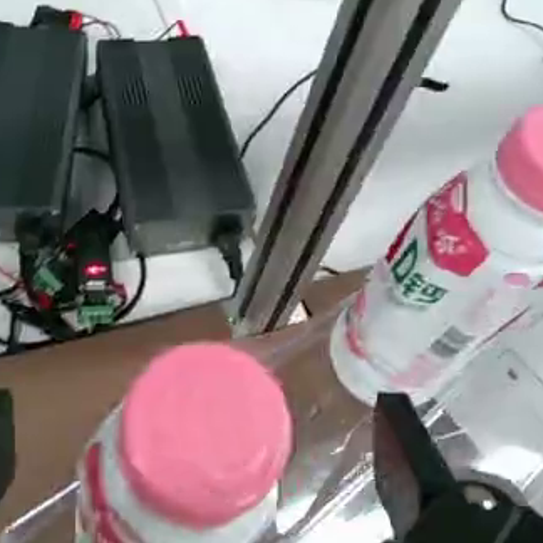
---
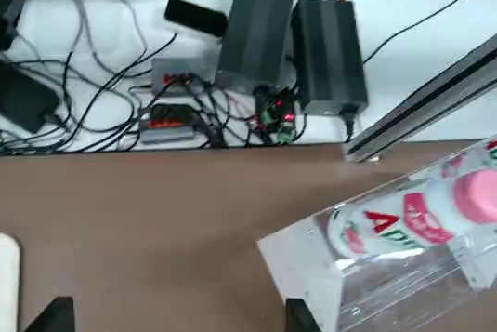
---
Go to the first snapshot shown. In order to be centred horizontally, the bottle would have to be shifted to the right.
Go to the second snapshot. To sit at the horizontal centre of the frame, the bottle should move left.
